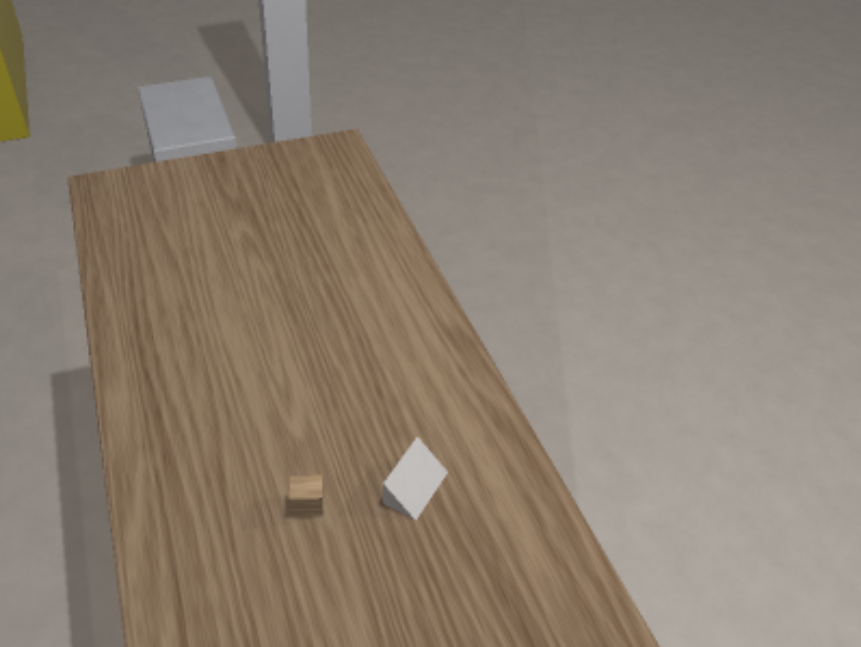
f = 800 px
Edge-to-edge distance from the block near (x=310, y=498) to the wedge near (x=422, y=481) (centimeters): 6.9
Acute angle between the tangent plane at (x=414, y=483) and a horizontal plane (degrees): 42
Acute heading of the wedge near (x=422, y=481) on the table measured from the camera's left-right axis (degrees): 62
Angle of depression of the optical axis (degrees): 44
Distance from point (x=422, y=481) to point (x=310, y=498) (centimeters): 13.7
